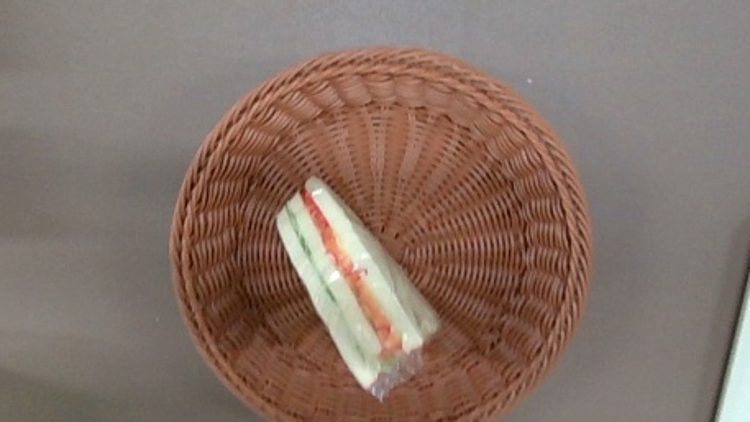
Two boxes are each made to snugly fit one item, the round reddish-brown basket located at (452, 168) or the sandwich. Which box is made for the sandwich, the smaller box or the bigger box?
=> The smaller box
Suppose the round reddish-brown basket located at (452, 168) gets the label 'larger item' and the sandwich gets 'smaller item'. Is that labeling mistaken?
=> No
